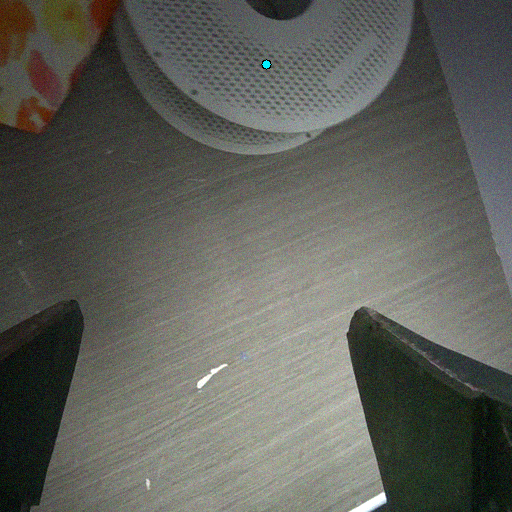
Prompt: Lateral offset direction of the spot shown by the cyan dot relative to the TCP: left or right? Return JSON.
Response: {"value": "right"}

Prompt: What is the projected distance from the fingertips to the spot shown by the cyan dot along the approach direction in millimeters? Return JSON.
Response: {"value_mm": 197}

